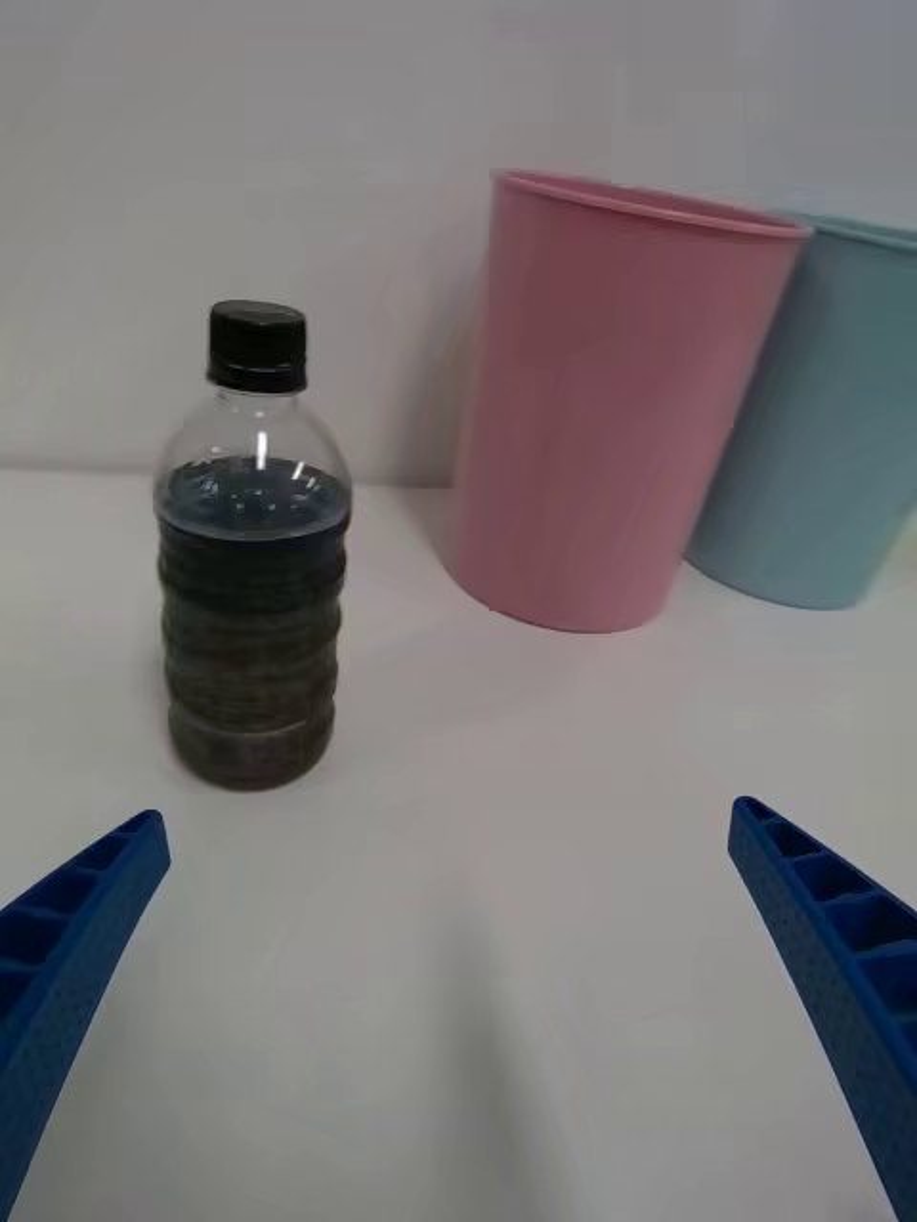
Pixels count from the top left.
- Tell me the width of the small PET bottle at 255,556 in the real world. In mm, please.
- approx. 64mm
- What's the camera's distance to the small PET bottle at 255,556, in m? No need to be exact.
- approx. 0.24m
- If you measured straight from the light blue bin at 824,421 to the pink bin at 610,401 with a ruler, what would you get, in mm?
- approx. 157mm
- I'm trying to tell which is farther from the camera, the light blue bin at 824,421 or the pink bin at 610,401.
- the light blue bin
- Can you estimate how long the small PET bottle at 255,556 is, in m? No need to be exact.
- approx. 0.18m
